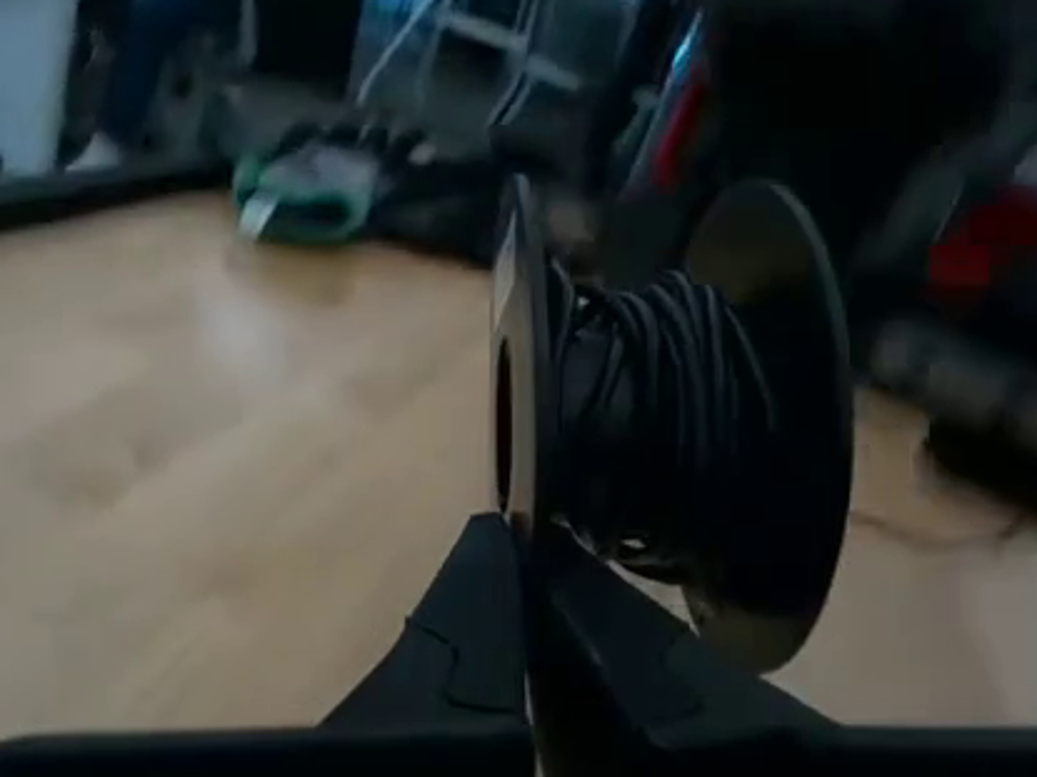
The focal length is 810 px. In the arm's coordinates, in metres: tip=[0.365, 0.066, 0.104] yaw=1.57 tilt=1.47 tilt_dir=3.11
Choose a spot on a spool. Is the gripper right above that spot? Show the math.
Spool: at (663, 428)
Spot straight below the gripper: (529, 562)
Error right in the image ≈ 0.015 m
Error up in the image ≈ 0.015 m
Image right, in the arm's axes = (cos(yaw), sin(yaw)) = (cos(1.57), sin(1.57)) = (0.001, 1.000)
Image up, in the arm's axes = (-sin(yaw), cos(yaw)) = (-1.000, 0.001)
Move = error right · image right + error up · image up = 0.015 · (0.001, 1.000) + 0.015 · (-1.000, 0.001) = (-0.015, 0.015) m
Target = tip + move = (0.365, 0.066) + (-0.015, 0.015) = (0.350, 0.081) m
Length of the move = √((-0.015)² + 0.015²) = 0.021 m
Lined up (within 0.02 m)? 0.021 ≥ 0.02, so no
